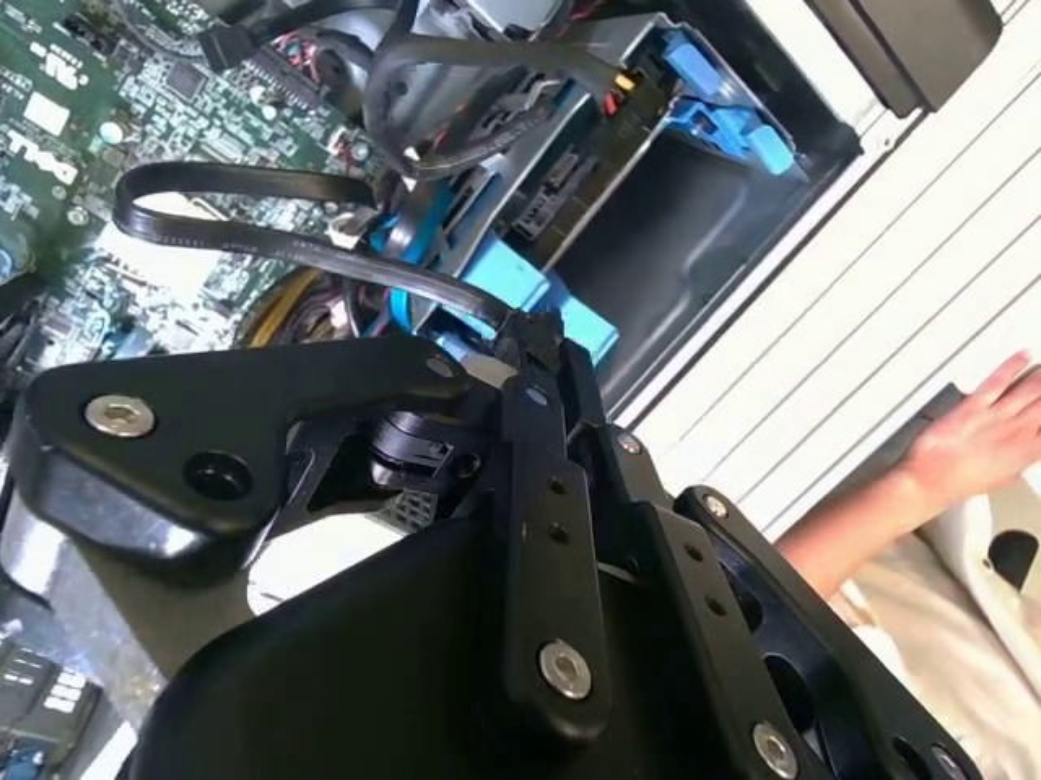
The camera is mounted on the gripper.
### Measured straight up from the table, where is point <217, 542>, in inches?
~11in.

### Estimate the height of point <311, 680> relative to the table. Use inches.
~11in.

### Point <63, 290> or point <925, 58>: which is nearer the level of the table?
Point <63, 290>.

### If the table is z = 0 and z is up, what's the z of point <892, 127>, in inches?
~6in.

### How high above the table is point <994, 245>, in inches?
~0in.

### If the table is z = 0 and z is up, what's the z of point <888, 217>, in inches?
~0in.

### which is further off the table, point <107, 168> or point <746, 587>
Point <746, 587>.

